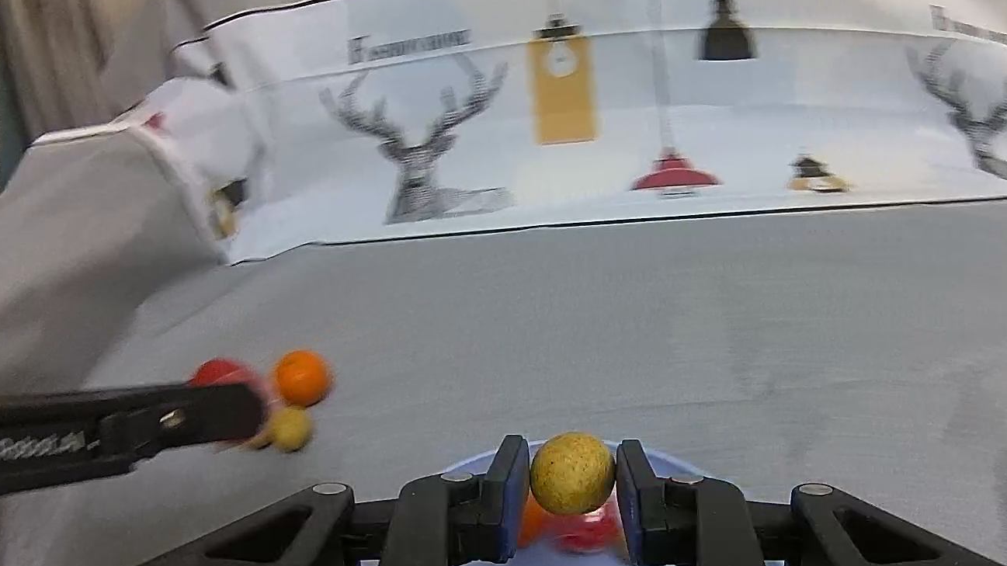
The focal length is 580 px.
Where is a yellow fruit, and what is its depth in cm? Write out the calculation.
Position in the image: (572, 466)
Edges: (572, 432), (572, 514)
Span in the image = 514 − 432 = 82 px
True span ≈ 1.9 cm
Depth = focal length × true span / span in the image = 580 × 1.9 / 82 = 13.4 cm
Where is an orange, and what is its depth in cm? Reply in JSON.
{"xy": [300, 375], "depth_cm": 34.3}
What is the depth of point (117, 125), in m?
0.404
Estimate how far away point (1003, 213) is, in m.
0.442
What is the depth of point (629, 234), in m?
0.473
